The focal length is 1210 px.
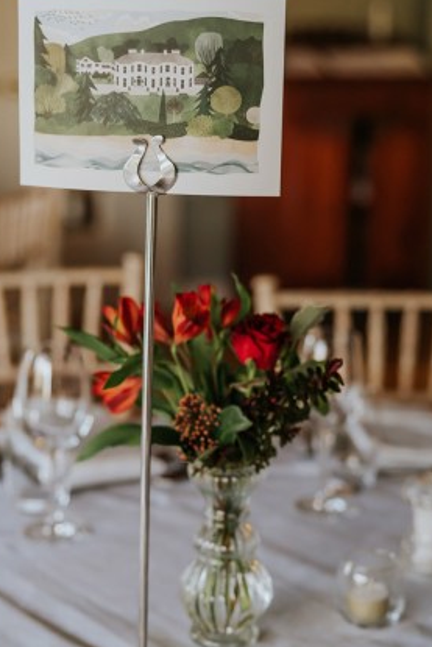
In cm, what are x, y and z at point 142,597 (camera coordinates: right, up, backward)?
(-6, -23, -101)

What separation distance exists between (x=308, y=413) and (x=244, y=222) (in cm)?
449

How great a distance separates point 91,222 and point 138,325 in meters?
4.23

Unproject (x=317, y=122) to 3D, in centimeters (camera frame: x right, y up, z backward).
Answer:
(46, 91, -552)

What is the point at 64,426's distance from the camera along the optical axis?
1525 mm

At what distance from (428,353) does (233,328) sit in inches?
164

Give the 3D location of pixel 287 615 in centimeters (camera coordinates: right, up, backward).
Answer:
(7, -30, -123)

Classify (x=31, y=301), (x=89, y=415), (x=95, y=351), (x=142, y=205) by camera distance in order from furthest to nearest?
(x=142, y=205), (x=31, y=301), (x=89, y=415), (x=95, y=351)

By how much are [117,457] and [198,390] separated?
19.3 inches

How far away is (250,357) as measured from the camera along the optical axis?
3.58ft

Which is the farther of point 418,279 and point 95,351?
point 418,279

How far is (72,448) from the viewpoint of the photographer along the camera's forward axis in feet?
4.95

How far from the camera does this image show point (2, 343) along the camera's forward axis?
2.24 metres

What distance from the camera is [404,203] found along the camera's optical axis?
570 cm

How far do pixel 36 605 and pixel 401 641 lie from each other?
365 millimetres

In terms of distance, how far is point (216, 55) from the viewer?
3.22 feet

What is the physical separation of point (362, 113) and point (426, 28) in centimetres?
77

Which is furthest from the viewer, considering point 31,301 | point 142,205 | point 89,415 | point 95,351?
point 142,205

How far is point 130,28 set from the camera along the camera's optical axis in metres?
0.98

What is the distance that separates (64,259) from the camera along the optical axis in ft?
17.5

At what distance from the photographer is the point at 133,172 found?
38.3 inches

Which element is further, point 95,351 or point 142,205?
point 142,205

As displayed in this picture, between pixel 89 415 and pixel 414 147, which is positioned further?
pixel 414 147
